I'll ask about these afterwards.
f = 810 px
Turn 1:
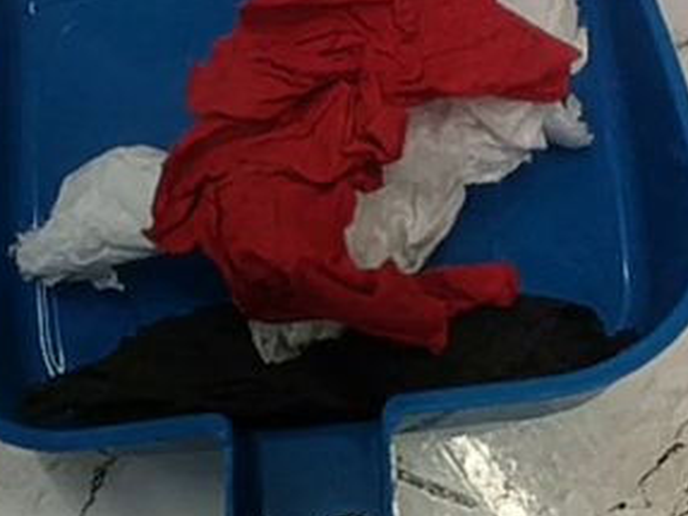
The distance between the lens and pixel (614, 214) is thirteen centimetres.
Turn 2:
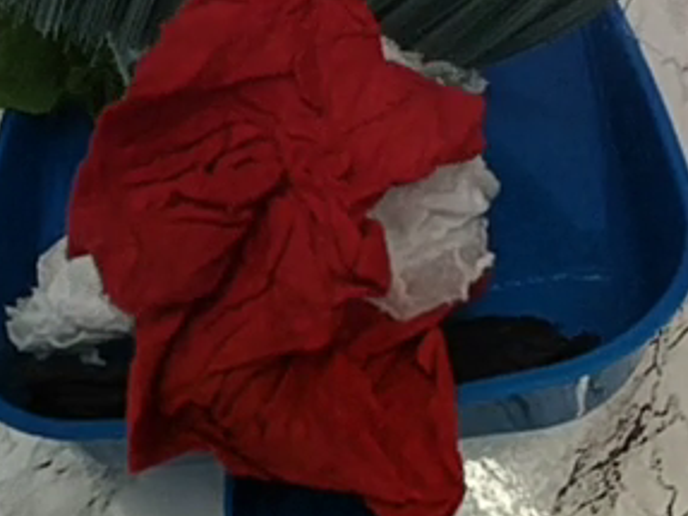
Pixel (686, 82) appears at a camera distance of seventeen centimetres.
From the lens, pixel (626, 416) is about fifteen centimetres away.
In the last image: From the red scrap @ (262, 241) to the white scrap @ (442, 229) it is two centimetres.
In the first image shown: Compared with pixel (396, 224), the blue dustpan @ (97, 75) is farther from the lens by four centimetres.
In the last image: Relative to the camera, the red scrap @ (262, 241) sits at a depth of eight centimetres.
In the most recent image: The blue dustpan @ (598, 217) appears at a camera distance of thirteen centimetres.
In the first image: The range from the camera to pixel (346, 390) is ten centimetres.
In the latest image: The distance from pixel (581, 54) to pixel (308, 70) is eight centimetres.
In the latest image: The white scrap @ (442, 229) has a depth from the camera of ten centimetres.
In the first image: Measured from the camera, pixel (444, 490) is thirteen centimetres away.
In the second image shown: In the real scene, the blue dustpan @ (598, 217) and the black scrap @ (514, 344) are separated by four centimetres, point to point.
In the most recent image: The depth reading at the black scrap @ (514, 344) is ten centimetres.
